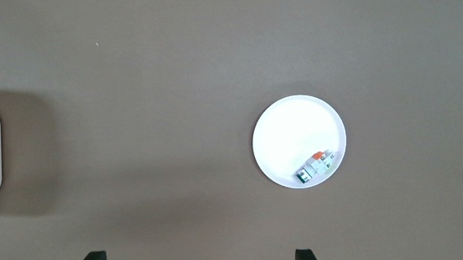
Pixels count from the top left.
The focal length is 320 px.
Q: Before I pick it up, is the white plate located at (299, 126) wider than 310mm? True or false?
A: false
